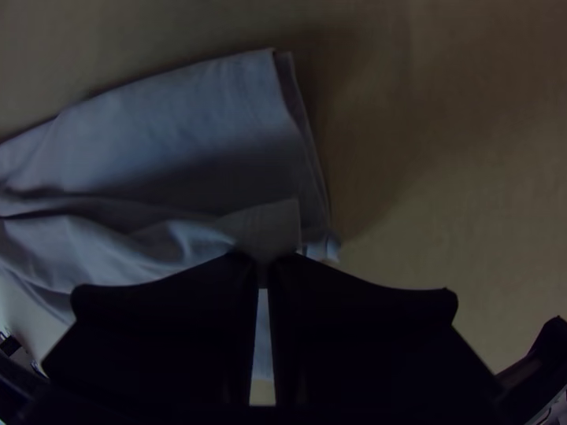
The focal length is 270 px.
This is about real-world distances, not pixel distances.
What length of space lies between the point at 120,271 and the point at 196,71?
0.11m

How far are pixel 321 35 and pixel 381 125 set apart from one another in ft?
0.17

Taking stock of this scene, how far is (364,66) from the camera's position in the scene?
11.1cm

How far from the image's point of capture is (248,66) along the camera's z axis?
0.09 meters

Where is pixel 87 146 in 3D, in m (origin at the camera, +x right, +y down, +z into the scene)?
(-0.104, -0.032, 0.113)

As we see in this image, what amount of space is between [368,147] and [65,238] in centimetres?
18.4

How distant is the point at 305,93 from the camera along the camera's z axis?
0.388 feet

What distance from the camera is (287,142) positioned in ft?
0.35

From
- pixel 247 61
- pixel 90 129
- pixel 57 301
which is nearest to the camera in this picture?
pixel 247 61

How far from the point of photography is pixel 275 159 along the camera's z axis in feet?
0.36

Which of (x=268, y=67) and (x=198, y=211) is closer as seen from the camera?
(x=268, y=67)

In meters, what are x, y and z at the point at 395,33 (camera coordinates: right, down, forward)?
(0.057, -0.085, 0.102)

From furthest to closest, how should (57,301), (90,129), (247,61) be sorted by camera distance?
1. (57,301)
2. (90,129)
3. (247,61)

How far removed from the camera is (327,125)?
123 mm

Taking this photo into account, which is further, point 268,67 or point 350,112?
point 350,112

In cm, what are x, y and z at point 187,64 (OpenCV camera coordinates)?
(-4.9, -7.5, 11.7)

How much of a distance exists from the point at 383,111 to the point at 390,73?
0.02 metres

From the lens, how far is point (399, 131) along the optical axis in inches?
4.74

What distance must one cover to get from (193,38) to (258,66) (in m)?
0.06

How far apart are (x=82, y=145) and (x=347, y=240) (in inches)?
6.07

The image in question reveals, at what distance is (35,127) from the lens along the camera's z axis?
0.452 feet

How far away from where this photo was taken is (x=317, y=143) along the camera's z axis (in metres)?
0.13

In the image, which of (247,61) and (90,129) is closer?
(247,61)
